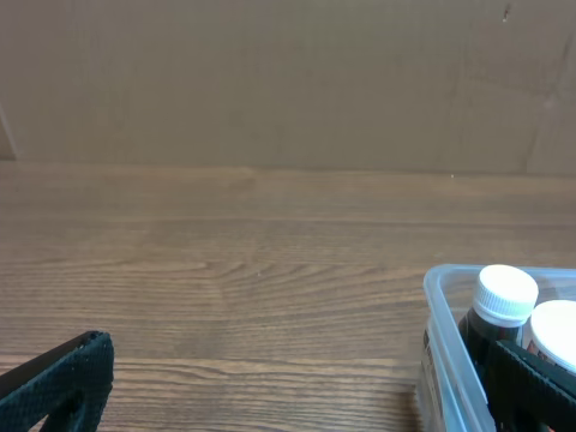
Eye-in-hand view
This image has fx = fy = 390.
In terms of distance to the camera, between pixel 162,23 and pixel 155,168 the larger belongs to pixel 155,168.
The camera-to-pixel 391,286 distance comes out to 14.8 inches.
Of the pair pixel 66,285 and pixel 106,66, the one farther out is pixel 106,66.
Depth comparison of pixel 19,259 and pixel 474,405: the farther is pixel 19,259.
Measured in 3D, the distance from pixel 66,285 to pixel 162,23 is 13.8 inches.
